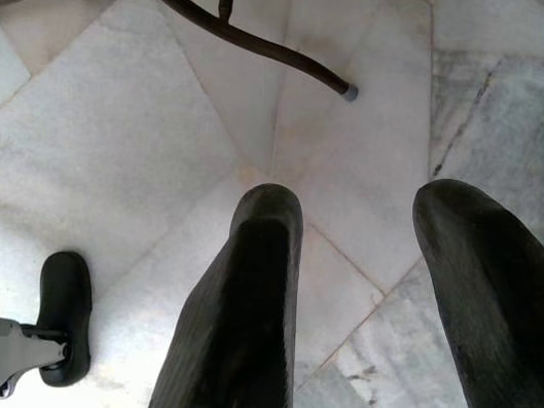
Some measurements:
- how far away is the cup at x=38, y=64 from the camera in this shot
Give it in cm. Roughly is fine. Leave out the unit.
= not visible
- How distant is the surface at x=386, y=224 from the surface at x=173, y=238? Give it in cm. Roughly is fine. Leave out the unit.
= 33
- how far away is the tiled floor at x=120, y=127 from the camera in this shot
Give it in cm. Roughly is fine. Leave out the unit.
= 66
